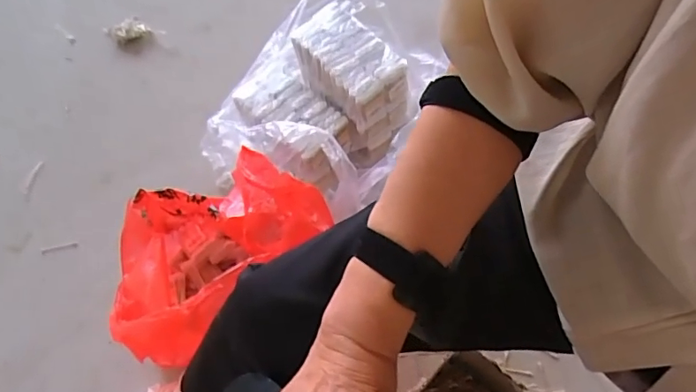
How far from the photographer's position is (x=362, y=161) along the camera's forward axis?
974mm

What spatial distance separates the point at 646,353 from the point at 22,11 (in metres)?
1.448

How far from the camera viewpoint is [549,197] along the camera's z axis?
1.195 feet

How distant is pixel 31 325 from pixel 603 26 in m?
1.022

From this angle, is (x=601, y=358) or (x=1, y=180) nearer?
(x=601, y=358)

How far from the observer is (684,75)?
20.0 cm

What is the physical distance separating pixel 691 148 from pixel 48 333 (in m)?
1.016

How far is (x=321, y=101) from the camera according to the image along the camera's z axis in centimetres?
90.8

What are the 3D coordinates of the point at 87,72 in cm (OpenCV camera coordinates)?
(-61.7, -29.2, 120.1)

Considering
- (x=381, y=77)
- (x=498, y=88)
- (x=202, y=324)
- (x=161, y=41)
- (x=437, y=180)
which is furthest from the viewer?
(x=161, y=41)

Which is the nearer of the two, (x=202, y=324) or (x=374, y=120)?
(x=202, y=324)

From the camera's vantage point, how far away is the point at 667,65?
20.3 cm

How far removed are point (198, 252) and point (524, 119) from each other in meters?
0.700

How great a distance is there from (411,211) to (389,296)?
0.054m

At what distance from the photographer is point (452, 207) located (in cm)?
31.9

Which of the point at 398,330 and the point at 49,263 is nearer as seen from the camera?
the point at 398,330

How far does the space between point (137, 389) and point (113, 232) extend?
30.7 cm

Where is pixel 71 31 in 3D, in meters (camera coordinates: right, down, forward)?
(-0.654, -0.389, 1.195)

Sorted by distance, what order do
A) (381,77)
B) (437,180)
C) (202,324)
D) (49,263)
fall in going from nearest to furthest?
(437,180)
(202,324)
(381,77)
(49,263)

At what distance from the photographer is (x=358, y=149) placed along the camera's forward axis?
37.15 inches

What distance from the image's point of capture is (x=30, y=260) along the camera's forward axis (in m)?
0.971

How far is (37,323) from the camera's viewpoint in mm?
922

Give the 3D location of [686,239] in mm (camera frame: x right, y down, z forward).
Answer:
(154, 20, 230)
